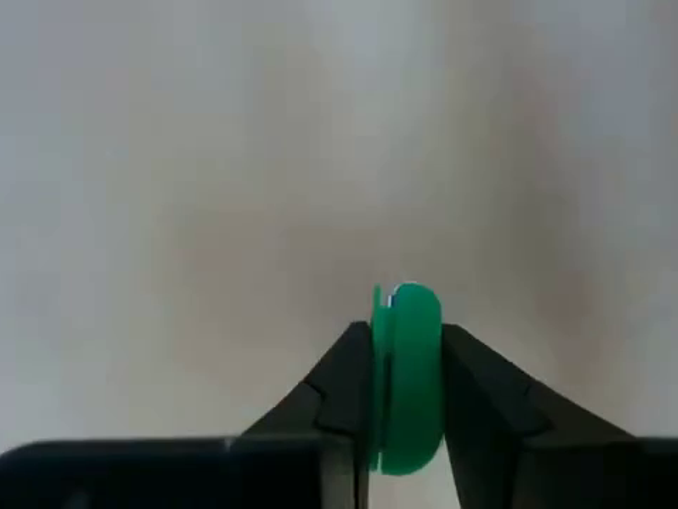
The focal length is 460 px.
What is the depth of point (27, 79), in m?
0.127
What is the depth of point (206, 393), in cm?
13.9
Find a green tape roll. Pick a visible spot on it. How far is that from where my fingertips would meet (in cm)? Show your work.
Where the fingertips would meet: pixel (400, 339), depth ≈ 11.0 cm
Green tape roll: pixel (407, 375), depth ≈ 9.5 cm
Forward = object depth − fingertip depth = 9.5 − 11.0 = -1.5 cm
Right of the fingertips ≈ 0.0 cm
Down from the fingertips ≈ 0.5 cm
Distance = √(forward² + right² + down²) = √((-1.5)² + 0.0² + 0.5²) = 1.6 cm
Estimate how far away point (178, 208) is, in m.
0.129
